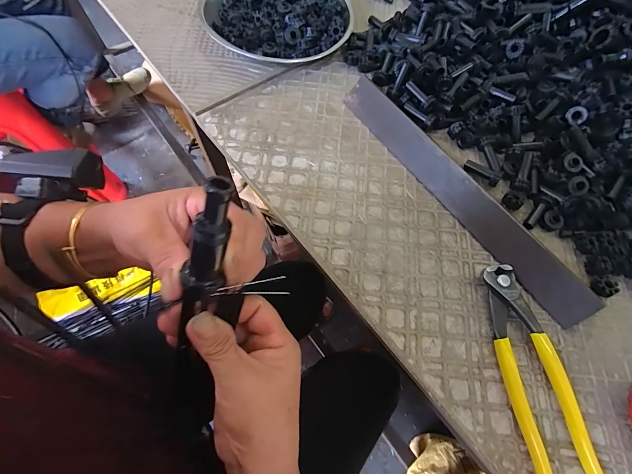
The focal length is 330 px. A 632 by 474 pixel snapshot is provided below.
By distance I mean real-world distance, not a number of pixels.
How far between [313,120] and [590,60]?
12.07 inches

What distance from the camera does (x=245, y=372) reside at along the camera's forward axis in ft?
0.663

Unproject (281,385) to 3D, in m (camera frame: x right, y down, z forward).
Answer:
(-0.022, 0.095, 0.208)

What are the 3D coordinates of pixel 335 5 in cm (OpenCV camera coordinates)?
(2.5, -29.5, 42.5)

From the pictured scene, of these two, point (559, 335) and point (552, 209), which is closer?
point (559, 335)

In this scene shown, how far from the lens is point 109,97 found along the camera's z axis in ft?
4.017

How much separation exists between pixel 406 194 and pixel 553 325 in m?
0.174

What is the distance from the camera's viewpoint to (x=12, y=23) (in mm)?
776

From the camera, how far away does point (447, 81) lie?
0.365 m

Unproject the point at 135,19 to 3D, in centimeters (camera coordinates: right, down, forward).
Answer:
(-23.4, -28.3, 44.1)

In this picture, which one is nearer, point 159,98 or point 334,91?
point 334,91

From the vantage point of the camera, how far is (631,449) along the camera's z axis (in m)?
0.238

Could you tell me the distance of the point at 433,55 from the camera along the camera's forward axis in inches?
15.16

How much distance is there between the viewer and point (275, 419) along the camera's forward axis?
19.9cm

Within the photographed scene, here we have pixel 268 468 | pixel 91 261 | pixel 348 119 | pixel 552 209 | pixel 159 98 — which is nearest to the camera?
pixel 268 468

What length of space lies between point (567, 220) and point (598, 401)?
0.527ft

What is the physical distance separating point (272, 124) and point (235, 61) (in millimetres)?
112

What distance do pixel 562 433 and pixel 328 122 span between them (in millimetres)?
354

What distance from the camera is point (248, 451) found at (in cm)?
19.5

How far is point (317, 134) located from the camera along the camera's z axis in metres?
0.366

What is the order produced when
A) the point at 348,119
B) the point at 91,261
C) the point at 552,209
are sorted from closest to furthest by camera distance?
the point at 91,261 → the point at 552,209 → the point at 348,119

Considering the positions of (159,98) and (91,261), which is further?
(159,98)

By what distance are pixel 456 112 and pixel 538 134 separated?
102mm
